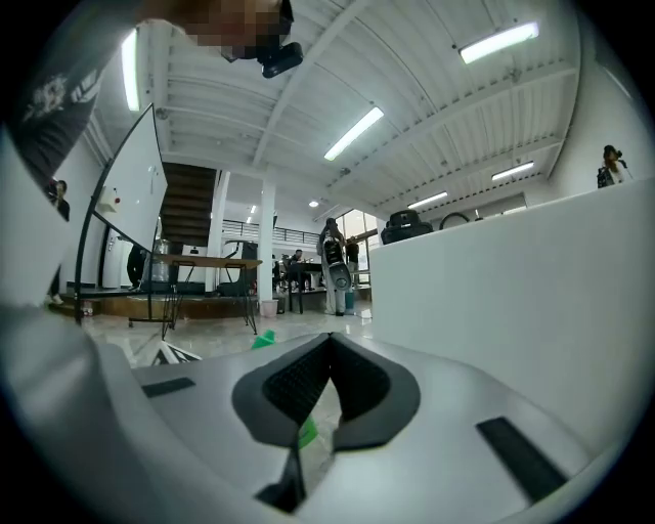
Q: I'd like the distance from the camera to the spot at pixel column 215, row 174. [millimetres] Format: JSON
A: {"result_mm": 2648}
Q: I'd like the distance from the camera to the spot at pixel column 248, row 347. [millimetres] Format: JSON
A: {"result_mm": 1067}
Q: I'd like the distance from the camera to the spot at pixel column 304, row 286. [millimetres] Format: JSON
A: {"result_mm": 2824}
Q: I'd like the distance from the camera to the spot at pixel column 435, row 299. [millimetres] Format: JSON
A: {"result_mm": 256}
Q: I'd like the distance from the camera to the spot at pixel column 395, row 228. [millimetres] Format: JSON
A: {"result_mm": 1503}
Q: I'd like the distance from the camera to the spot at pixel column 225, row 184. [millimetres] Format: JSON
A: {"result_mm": 2949}
